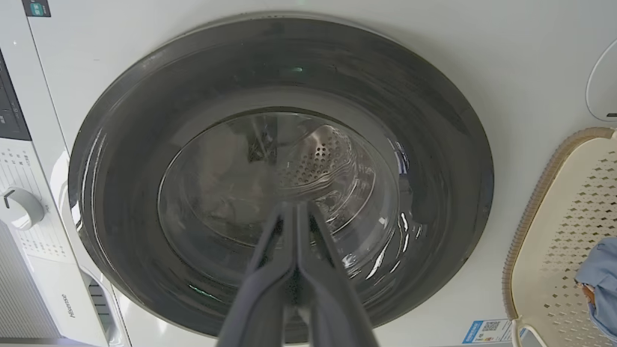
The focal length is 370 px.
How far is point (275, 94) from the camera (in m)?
0.34
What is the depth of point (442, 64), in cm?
35.4
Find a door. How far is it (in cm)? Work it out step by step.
Position in the image: (121, 182)
Edges: (72, 186), (491, 159)
Size in the image = sqrt((491 - 72)^2 + (186 - 159)^2) = 420 px
Real size: about 41.6 cm
Distance from the camera = focal length * real size / size in the image = 370 * 41.6 / 420 = 36.6 cm
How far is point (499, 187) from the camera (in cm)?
43.4
